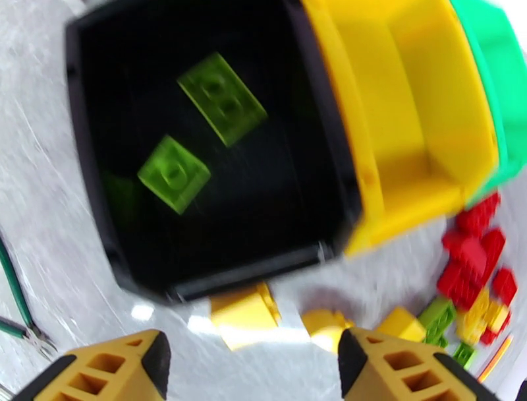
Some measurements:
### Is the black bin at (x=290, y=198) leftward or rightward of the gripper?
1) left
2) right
2)

